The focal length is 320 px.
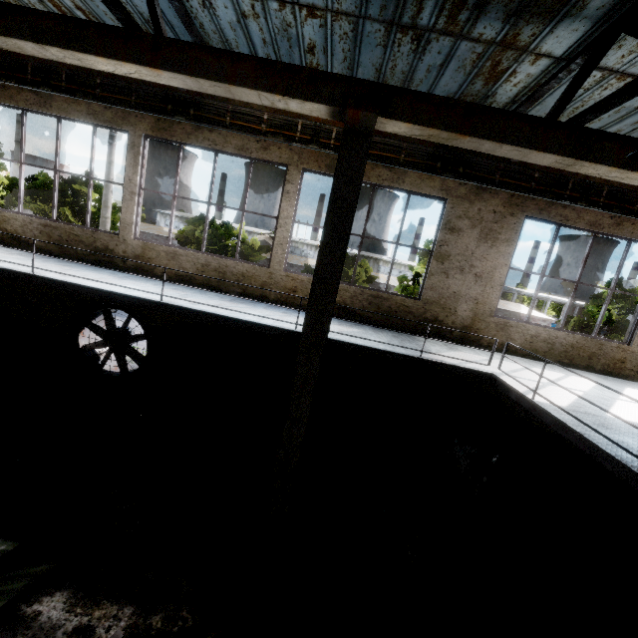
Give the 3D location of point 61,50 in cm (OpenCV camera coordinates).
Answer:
(-405, -422, 501)

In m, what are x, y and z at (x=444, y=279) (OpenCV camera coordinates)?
(3.27, -1.03, 8.34)

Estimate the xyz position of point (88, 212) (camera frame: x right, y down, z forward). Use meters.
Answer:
(-6.13, -2.82, 8.48)

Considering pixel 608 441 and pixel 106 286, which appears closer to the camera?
pixel 608 441

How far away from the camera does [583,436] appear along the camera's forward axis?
3961mm

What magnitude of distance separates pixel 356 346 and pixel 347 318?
98.4 inches

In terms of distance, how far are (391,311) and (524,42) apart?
5633mm

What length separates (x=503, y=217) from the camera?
8.02m

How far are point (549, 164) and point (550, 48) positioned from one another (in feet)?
6.01

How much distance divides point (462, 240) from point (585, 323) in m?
24.5

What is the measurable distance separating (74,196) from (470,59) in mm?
27826

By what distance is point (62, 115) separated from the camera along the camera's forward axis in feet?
26.3

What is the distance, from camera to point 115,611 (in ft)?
15.1

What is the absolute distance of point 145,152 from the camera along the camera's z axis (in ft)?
26.8

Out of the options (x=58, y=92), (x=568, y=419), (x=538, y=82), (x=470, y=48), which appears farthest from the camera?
(x=58, y=92)

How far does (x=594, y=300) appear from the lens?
25.2m

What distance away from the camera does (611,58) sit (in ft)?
16.8

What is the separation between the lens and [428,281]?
8375mm

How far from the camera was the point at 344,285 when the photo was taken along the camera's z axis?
8.48 metres

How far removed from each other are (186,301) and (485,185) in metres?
7.56

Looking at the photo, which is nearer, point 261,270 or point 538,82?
point 538,82

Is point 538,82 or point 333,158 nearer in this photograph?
point 538,82

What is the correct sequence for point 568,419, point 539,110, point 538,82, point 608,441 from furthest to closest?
point 539,110 → point 538,82 → point 568,419 → point 608,441
